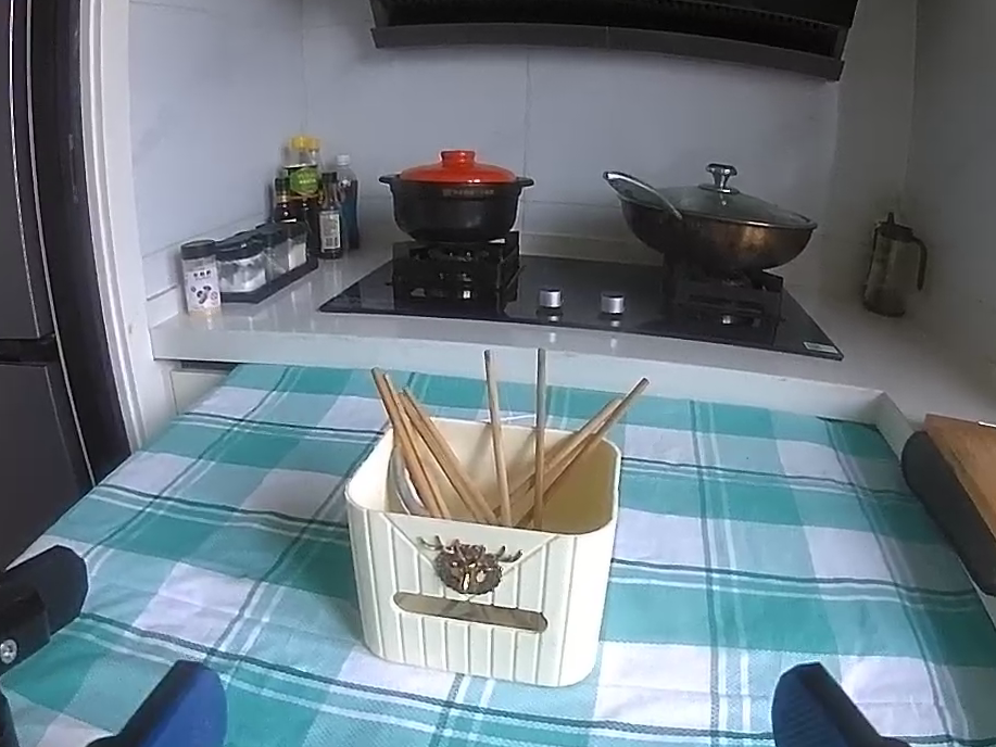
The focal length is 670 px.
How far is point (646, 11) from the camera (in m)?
0.956
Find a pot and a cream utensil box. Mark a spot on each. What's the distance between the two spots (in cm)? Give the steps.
Pot: pixel (455, 199), depth ≈ 96.7 cm
Cream utensil box: pixel (455, 596), depth ≈ 39.7 cm
Offset across the image ≈ 49.1 cm
Depth offset = 96.7 - 39.7 = 57.0 cm
Total distance = sqrt(offset across the image^2 + depth offset^2) = sqrt(49.1^2 + 57.0^2) = 75.2 cm
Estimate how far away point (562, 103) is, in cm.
116.7
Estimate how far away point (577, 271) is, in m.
1.169
